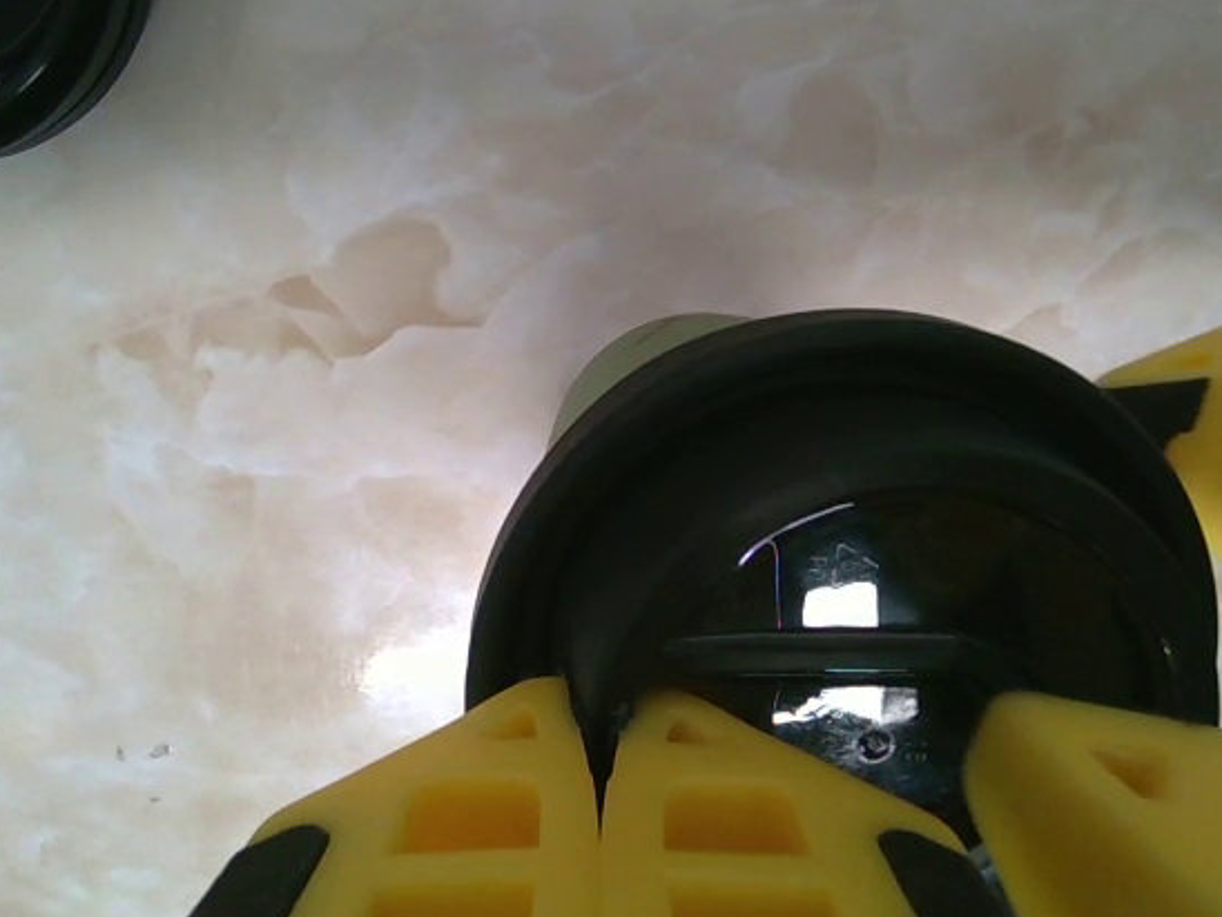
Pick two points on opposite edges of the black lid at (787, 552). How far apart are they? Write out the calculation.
Actual span ≈ 7.4 cm
Opposite edges: (515, 508), (1213, 622)
Apparent span = √((1213 - 515)² + (622 - 508)²) = 707 px
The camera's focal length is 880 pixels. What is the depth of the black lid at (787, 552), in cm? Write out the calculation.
Depth = focal length × actual span / apparent span = 880 × 7.4 / 707 = 9.2 cm
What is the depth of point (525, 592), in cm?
9.6
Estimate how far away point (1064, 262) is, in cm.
20.2
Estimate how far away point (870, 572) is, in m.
0.087
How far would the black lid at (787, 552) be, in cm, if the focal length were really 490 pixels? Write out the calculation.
Depth = focal length × actual span / apparent span = 490 × 7.4 / 707 = 5.1 cm
